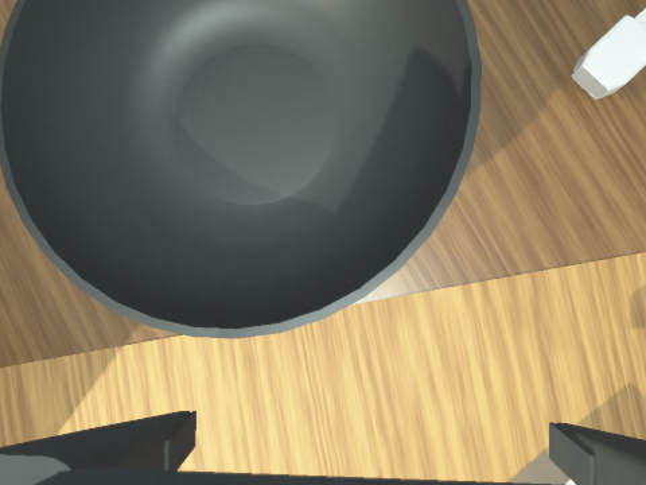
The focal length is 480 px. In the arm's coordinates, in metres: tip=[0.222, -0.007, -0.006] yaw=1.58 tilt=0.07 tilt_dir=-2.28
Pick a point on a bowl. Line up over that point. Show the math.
Bowl: pixel (234, 148)
Where the gripper would land: (369, 402)
Offset right in the picture ≈ -0.055 m
Offset up in the picture ≈ 0.098 m
Picture right, in the arm's axes = (cos(yaw), sin(yaw)) = (cos(1.58), sin(1.58)) = (-0.009, 1.000)
Picture up, in the arm's axes = (-sin(yaw), cos(yaw)) = (-1.000, -0.009)
Move = offset right · picture right + offset up · picture up = -0.055 · (-0.009, 1.000) + 0.098 · (-1.000, -0.009) = (-0.098, -0.056) m
New position = tip + move = (0.222, -0.007) + (-0.098, -0.056) = (0.124, -0.063) m
Length of the move = √((-0.098)² + (-0.056)²) = 0.113 m
Lined up to begin with (within 0.02 m)? 0.113 ≥ 0.02, so no
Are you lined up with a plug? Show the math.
Plug: pixel (625, 49)
Where the gripper would land: (369, 402)
Offset right in the picture ≈ 0.088 m
Offset up in the picture ≈ 0.130 m
Picture right, in the arm's axes = (cos(yaw), sin(yaw)) = (cos(1.58), sin(1.58)) = (-0.009, 1.000)
Picture up, in the arm's axes = (-sin(yaw), cos(yaw)) = (-1.000, -0.009)
Move = offset right · picture right + offset up · picture up = 0.088 · (-0.009, 1.000) + 0.130 · (-1.000, -0.009) = (-0.131, 0.087) m
New position = tip + move = (0.222, -0.007) + (-0.131, 0.087) = (0.091, 0.080) m
Length of the move = √((-0.131)² + 0.087²) = 0.157 m
Lined up (within 0.02 m)? 0.157 ≥ 0.02, so no
